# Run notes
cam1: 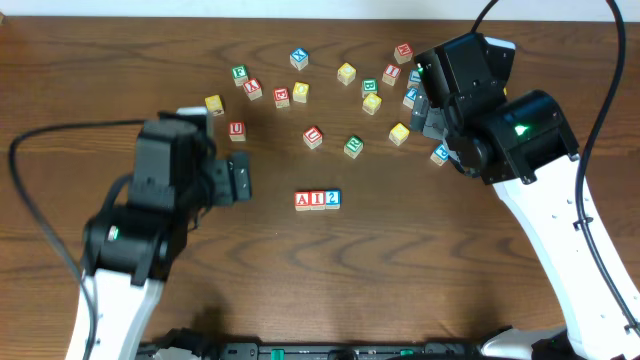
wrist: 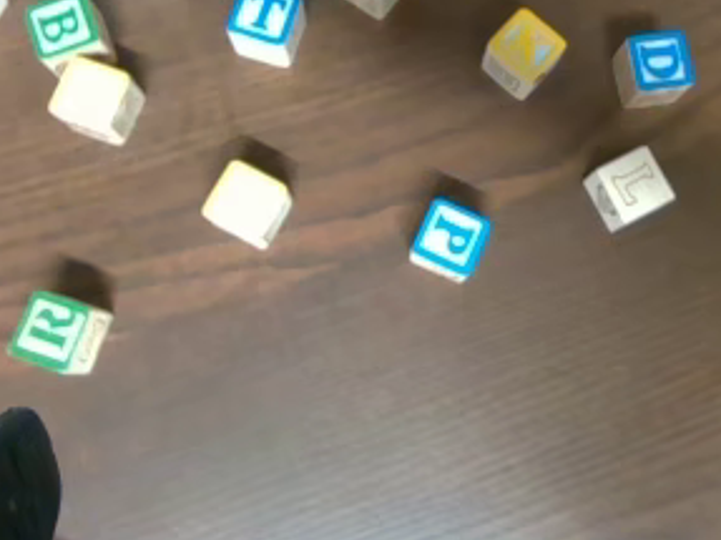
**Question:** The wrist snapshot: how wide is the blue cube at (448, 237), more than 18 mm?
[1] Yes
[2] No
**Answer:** [1] Yes

